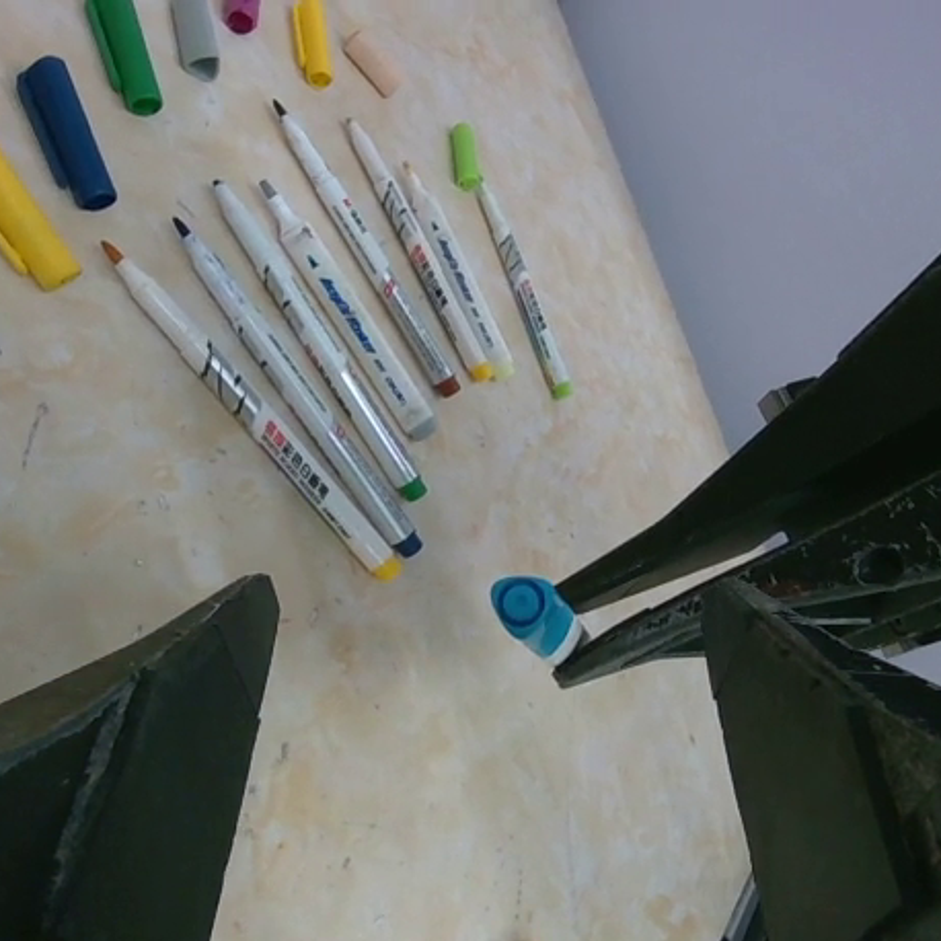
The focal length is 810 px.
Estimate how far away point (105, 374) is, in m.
0.217
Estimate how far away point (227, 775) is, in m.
0.123
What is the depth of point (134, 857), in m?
0.092
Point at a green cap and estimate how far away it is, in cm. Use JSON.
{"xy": [467, 173], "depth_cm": 43.0}
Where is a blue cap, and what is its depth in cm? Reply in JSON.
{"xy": [48, 93], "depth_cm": 22.0}
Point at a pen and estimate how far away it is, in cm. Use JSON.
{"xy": [280, 442], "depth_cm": 25.1}
